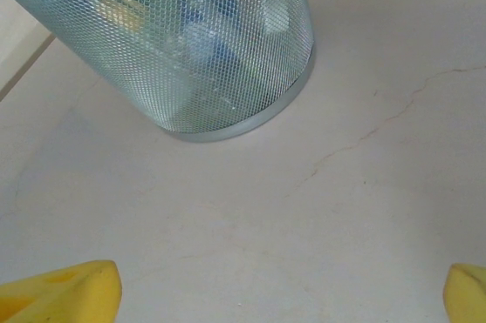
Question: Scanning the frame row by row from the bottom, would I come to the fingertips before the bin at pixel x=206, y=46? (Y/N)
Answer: Y

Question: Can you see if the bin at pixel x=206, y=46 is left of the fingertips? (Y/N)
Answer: Y

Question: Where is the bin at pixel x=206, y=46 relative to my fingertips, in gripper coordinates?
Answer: left 0.058 m / up 0.031 m / forward 0.201 m

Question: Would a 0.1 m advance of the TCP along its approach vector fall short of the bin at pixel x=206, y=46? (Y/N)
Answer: Y

